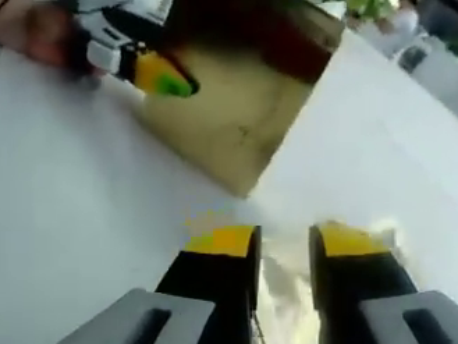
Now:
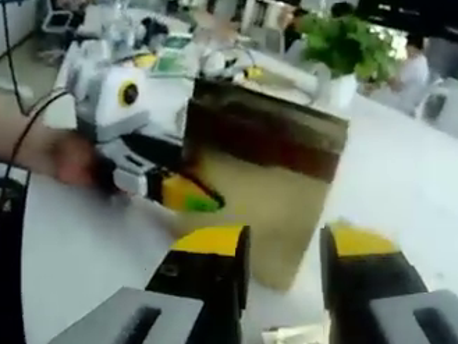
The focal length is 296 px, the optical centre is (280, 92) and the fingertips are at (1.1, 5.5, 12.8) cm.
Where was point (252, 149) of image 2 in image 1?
[239, 33]
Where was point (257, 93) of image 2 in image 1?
out of view
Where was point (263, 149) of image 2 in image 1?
[251, 35]
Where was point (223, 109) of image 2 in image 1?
out of view
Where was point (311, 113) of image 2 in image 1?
[308, 5]
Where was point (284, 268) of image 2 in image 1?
[247, 170]
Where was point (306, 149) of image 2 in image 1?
[298, 41]
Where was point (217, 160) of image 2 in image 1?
[199, 42]
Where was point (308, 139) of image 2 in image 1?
[302, 30]
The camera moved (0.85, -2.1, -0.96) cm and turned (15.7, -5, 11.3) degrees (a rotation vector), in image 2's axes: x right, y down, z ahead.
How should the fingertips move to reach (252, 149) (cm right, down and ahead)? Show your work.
In image 1: (239, 33)
Lens distortion: too large to triangulate
Depth ≈ 21.4 cm
Right of the camera = (x - centre x) × depth / focal length = (252 - 280) × 21.4 / 296 = -2.0 cm
Down from the camera = (y - centre y) × depth / focal length = (149 - 92) × 21.4 / 296 = 4.1 cm
From the fingertips = (right, down, depth) - fingertips = (-2.0, 4.1, 21.4) - (1.1, 5.5, 12.8) = (-3.1, -1.4, 8.6) cm
Between the fingers? no
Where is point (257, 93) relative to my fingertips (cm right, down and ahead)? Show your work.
In image 1: out of view, so can't triangulate
Depth ≈ 21.5 cm
Right of the camera = (x - centre x) × depth / focal length = (257 - 280) × 21.5 / 296 = -1.7 cm
Down from the camera = (y - centre y) × depth / focal length = (93 - 92) × 21.5 / 296 = 0.1 cm
From the fingertips = (right, down, depth) - fingertips = (-1.7, 0.1, 21.5) - (1.1, 5.5, 12.8) = (-2.8, -5.4, 8.7) cm
Between the fingers? no
